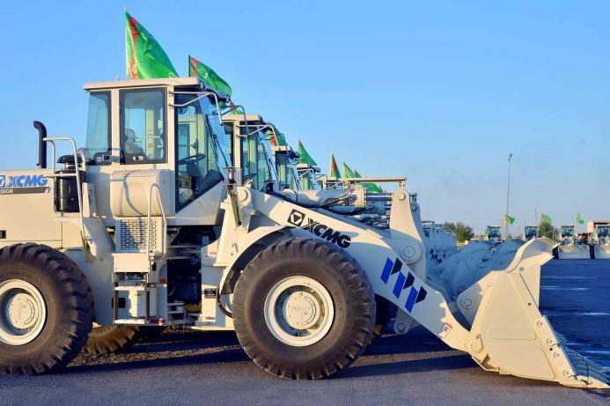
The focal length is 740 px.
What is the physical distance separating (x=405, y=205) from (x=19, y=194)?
15.9 feet

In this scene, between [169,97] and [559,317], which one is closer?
[169,97]

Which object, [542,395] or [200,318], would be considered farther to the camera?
[200,318]

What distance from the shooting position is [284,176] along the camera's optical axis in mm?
17656

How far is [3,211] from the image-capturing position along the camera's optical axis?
9.44 m

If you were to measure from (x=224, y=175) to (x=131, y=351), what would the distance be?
296 centimetres

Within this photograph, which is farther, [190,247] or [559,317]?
[559,317]

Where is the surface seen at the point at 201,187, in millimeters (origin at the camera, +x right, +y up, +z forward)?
(-1240, 189, 8891)

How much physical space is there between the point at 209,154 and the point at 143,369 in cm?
265

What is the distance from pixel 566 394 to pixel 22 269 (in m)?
5.83

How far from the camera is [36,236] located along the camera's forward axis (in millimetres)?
9312

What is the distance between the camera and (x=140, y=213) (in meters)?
8.66

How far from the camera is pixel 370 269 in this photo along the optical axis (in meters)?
8.09

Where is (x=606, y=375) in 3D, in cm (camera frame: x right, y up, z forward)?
(307, -176, 760)

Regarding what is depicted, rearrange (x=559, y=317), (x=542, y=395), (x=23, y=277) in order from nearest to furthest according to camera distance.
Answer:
(x=542, y=395)
(x=23, y=277)
(x=559, y=317)

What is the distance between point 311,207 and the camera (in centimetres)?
888

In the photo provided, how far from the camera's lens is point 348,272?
762 cm

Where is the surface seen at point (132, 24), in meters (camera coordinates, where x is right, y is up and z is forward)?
(-3.08, 3.19, 13.31)

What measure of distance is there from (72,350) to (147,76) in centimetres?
614

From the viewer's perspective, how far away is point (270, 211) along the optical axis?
8492 millimetres

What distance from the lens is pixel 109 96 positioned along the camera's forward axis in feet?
29.4

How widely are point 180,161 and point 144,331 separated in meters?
3.07

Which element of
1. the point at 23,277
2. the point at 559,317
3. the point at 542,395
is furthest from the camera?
the point at 559,317
